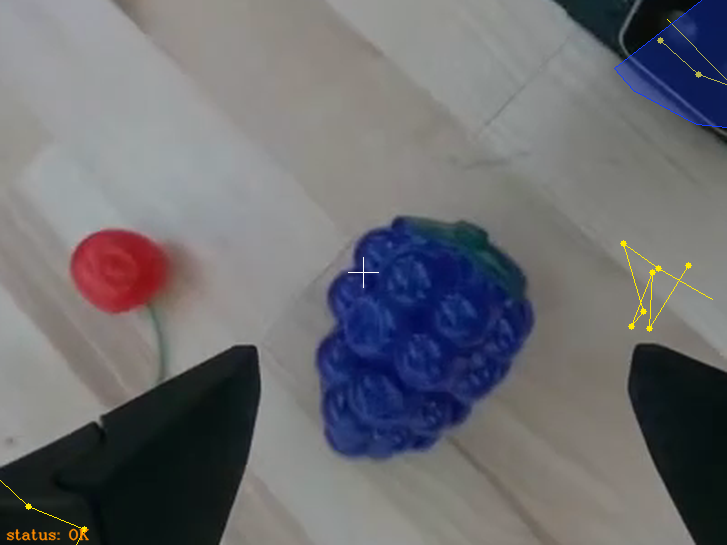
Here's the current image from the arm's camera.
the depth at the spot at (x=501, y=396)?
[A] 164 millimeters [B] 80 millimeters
A
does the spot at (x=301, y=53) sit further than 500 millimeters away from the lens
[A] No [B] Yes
A
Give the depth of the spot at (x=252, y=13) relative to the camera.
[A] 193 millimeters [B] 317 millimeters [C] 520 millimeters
A
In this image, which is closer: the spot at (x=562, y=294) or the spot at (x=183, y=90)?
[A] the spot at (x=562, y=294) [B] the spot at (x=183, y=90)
A
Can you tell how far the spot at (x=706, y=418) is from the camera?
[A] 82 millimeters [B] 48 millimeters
A
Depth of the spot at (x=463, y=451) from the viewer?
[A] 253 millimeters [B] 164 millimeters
B
